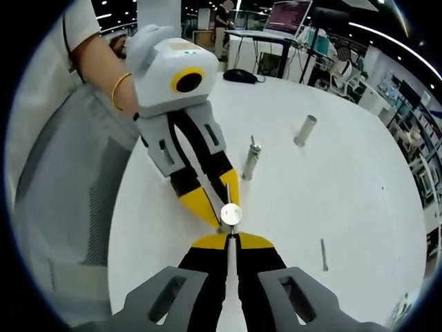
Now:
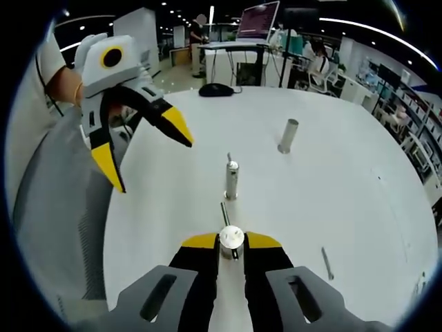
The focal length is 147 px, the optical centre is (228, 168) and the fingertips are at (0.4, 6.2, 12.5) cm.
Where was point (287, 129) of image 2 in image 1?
[305, 124]
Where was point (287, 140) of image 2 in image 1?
[304, 134]
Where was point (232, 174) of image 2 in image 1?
[254, 155]
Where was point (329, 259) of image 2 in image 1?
[326, 252]
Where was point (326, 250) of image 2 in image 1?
[324, 242]
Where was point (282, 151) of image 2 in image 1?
[298, 144]
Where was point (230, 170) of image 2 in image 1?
[253, 151]
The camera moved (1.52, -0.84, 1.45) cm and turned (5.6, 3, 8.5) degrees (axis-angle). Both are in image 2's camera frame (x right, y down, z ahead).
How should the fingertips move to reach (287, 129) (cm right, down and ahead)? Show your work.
Match in image 1: (305, 124)
Lens distortion: too large to triangulate
Estimated depth: about 22.6 cm
Right of the camera: about 10.0 cm
Down from the camera: about -6.6 cm
Offset = (right, down, depth) - fingertips = (10.0, -6.6, 22.6) - (0.4, 6.2, 12.5) = (9.6, -12.8, 10.1) cm
Would the fingertips close on that exact spot? no
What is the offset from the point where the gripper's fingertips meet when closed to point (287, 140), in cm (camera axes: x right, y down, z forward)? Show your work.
Match in image 1: (304, 134)
Lens distortion: too large to triangulate
Estimated depth: about 23.8 cm
Right of the camera: about 10.3 cm
Down from the camera: about -4.9 cm
Offset = (right, down, depth) - fingertips = (10.3, -4.9, 23.8) - (0.4, 6.2, 12.5) = (9.9, -11.1, 11.3) cm
Would the fingertips close on that exact spot? no
